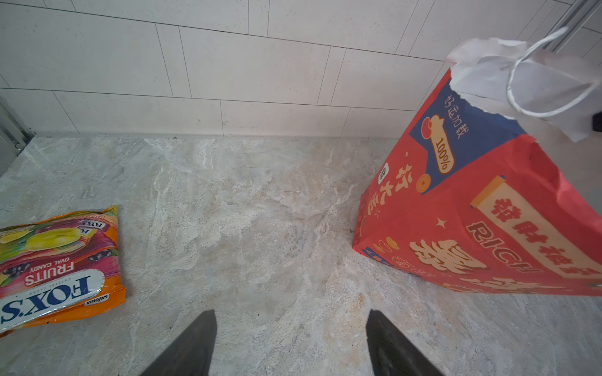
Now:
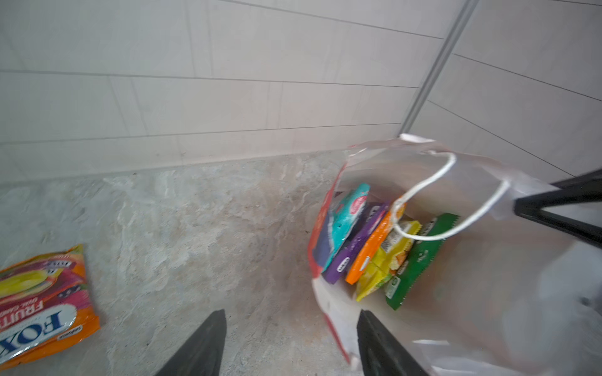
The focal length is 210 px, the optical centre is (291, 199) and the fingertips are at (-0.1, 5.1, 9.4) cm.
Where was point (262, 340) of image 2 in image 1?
[291, 350]
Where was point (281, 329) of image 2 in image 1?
[313, 342]
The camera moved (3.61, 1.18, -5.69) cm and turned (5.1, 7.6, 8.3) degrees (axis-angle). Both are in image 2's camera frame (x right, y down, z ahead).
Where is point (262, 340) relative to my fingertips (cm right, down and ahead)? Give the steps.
Match in image 1: (291, 350)
Lens distortion: small
With the camera's turn undone = (291, 350) rotated by (-5.1, -7.6, -8.3) degrees = (287, 381)
Shift in y = 381 - 340 = 41 px
Pixels from centre = 381 - 199 = 182 px
Depth = (focal length * move down - pixels from centre * move ahead) / shift = (210 * 1.18 - 182 * (-5.69)) / 41 = (247.8 - (-1035.58)) / 41 = 1283.38 / 41 = 31.3 cm
Right of the camera ≈ -4.3 cm
Down from the camera ≈ 19.6 cm
From the fingertips = (right, down, depth) - fingertips = (-4.3, 19.6, 31.3) - (-0.1, 5.1, 9.4) = (-4.2, 14.5, 21.9) cm
If I closed now, would that point be between the fingertips? no
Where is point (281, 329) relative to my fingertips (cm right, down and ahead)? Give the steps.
Match in image 1: (313, 342)
Lens distortion: small
With the camera's turn undone = (313, 342) rotated by (-5.1, -7.6, -8.3) degrees = (309, 366)
Shift in y = 366 - 329 = 37 px
Pixels from centre = 366 - 199 = 167 px
Depth = (focal length * move down - pixels from centre * move ahead) / shift = (210 * 1.18 - 167 * (-5.69)) / 37 = (247.8 - (-950.23)) / 37 = 1198.03 / 37 = 32.4 cm
Right of the camera ≈ -1.5 cm
Down from the camera ≈ 18.8 cm
From the fingertips = (right, down, depth) - fingertips = (-1.5, 18.8, 32.4) - (-0.1, 5.1, 9.4) = (-1.4, 13.7, 23.0) cm
If I closed now, would that point be between the fingertips? no
